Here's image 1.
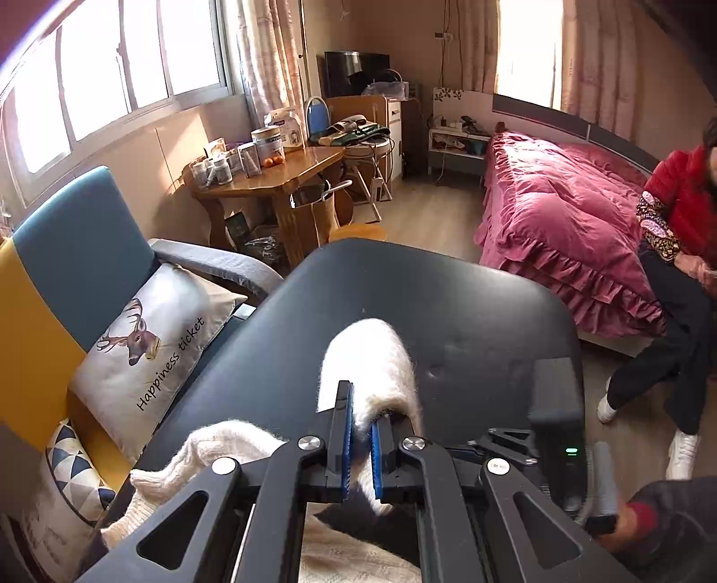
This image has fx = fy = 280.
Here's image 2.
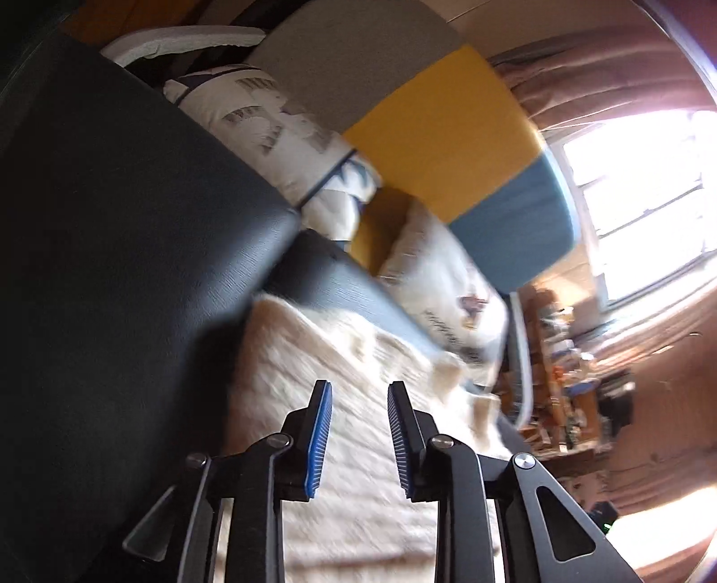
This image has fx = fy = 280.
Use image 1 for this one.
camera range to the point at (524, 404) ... 31 cm
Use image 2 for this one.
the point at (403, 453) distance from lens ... 8 cm
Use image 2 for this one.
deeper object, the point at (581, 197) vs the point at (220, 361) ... the point at (581, 197)
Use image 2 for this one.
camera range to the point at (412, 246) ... 62 cm
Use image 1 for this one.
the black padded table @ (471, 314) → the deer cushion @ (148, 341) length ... 70 cm
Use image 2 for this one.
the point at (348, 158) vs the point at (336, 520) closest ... the point at (336, 520)
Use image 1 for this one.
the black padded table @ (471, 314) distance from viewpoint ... 42 cm
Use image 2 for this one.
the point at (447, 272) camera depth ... 64 cm
